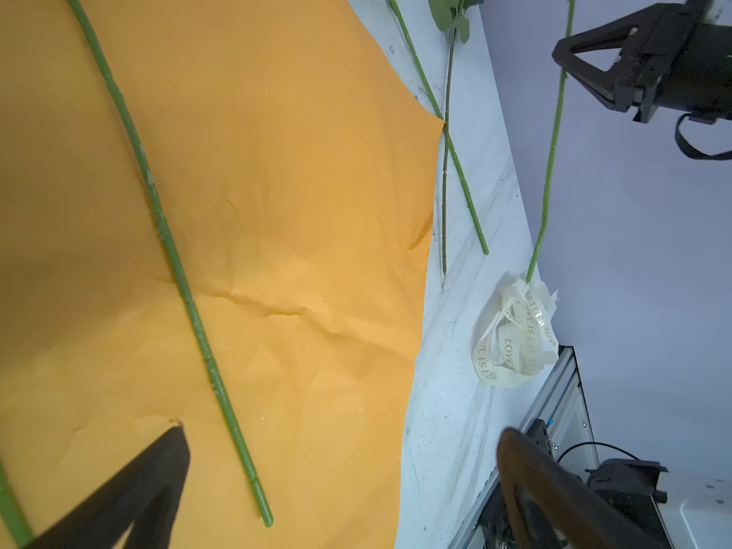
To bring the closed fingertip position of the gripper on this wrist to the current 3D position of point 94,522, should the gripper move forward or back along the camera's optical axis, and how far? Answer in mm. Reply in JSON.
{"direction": "back", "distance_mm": 36}

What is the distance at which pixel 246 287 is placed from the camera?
0.20m

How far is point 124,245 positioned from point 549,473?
0.662ft

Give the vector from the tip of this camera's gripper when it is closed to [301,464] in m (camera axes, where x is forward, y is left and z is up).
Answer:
(0.123, 0.040, -0.076)

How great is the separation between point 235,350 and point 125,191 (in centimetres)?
10.6

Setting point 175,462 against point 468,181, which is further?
point 468,181

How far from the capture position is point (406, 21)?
37.1 centimetres

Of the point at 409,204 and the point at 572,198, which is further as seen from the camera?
the point at 572,198

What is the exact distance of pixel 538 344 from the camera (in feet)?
1.44

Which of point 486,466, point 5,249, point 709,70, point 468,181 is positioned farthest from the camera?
point 468,181

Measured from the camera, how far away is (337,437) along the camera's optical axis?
0.789 feet

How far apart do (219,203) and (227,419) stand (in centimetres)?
12.7

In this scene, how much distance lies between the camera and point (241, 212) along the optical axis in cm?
20.5

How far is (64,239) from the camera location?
142mm

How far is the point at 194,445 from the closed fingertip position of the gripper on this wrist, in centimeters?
12.8

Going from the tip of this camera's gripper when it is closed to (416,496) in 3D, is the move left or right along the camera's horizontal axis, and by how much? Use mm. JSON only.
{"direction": "right", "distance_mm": 53}

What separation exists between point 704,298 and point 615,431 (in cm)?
28.6

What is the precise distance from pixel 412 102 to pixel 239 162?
0.24m

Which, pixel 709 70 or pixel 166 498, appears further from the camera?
pixel 709 70

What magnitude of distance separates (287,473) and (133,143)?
215 mm

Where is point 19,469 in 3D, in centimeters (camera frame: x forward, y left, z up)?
(12.6, 15.2, -8.0)

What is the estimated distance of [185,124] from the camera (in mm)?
186

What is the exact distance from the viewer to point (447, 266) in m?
0.38

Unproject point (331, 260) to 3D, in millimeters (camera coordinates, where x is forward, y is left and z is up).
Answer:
(253, 30, 11)

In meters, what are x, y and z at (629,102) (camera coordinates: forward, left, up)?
(0.293, -0.236, 0.145)

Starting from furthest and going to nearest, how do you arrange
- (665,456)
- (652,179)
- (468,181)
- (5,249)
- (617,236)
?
(665,456) → (617,236) → (652,179) → (468,181) → (5,249)

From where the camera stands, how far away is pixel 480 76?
50.0 centimetres
